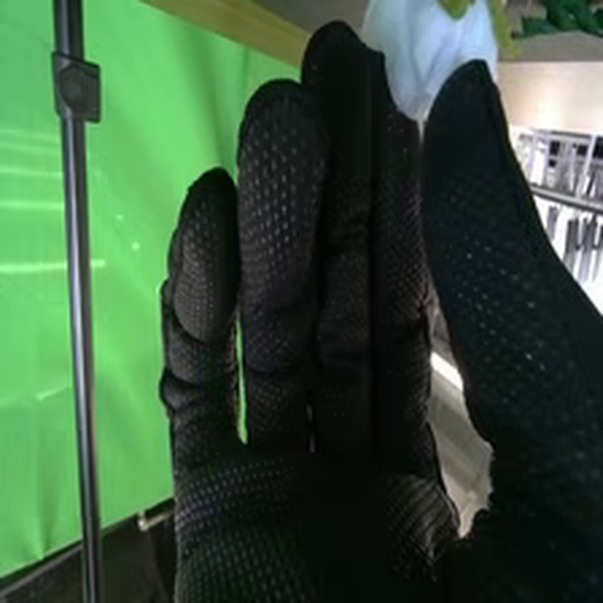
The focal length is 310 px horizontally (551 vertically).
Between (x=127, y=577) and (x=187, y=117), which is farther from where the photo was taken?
(x=127, y=577)

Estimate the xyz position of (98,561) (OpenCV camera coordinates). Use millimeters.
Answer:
(-262, 187, 382)

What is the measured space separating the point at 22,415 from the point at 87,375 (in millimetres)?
842

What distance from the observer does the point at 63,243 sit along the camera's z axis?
2.966 ft

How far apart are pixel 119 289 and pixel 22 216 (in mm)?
276

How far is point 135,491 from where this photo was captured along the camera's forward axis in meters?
1.218

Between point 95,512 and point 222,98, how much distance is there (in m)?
0.972

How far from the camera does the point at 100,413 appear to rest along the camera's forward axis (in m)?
1.073

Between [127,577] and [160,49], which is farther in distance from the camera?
[127,577]

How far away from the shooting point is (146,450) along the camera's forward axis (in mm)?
1220

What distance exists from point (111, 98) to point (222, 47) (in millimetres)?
384

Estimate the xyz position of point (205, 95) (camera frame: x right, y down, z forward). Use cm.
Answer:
(-36.0, -41.9, 110.6)

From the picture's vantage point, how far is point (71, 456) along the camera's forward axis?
1.025 m

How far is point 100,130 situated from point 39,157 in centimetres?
15.8

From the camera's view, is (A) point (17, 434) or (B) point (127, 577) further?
(B) point (127, 577)

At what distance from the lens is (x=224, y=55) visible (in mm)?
1120

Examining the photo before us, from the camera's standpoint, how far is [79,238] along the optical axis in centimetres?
31.1

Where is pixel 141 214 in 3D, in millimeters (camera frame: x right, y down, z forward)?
(-562, -166, 1042)

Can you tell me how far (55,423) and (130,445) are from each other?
254 millimetres

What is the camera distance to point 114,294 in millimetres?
1033

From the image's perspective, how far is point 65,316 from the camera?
943 mm
